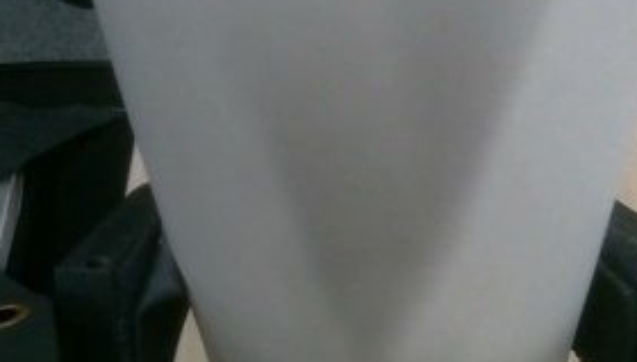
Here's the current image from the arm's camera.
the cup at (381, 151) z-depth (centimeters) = 4.9
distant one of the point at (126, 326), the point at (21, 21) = point at (21, 21)
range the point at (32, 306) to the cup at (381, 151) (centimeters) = 5.1
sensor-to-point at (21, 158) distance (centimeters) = 27.8
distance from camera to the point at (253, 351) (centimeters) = 6.6
